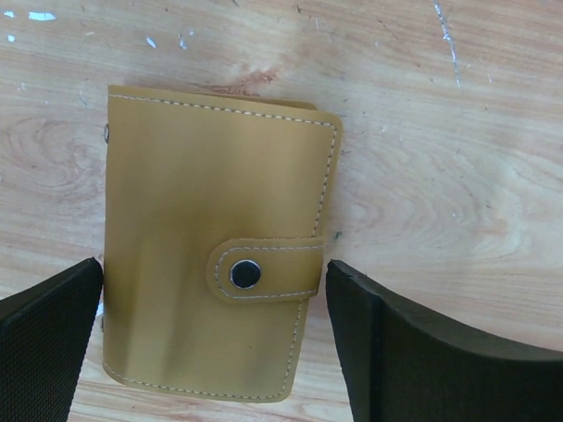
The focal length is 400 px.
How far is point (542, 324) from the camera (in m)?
0.165
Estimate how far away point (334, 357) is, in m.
0.169
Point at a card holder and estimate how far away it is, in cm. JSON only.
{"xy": [220, 161], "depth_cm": 12.0}
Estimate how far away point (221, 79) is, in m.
0.140
